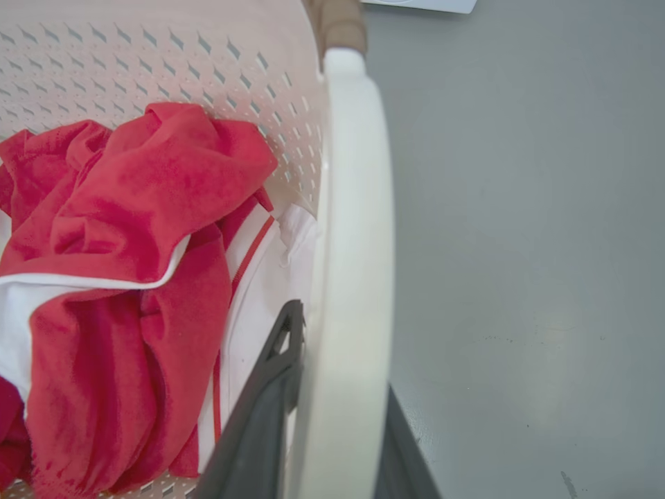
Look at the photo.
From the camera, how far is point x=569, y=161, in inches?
11.0 inches.
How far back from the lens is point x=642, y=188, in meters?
0.275 meters.
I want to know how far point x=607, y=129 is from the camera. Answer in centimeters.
28.4 centimeters.
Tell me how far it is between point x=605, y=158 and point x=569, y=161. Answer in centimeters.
3.2 centimeters.
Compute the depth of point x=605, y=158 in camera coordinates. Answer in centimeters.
28.3 centimeters.
